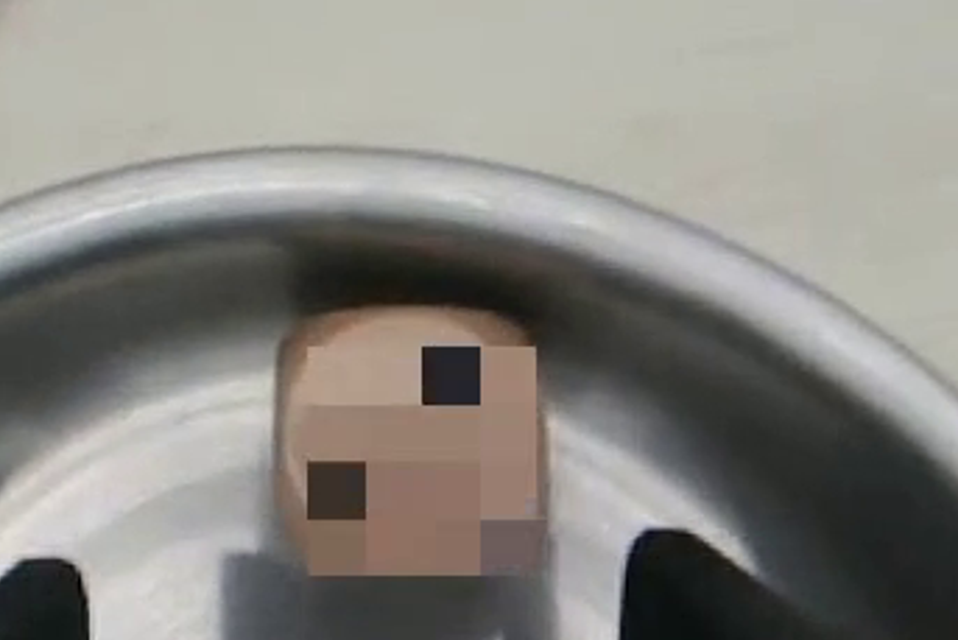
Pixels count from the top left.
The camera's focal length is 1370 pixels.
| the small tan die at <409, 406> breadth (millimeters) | 29 |
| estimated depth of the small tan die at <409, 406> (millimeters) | 148 |
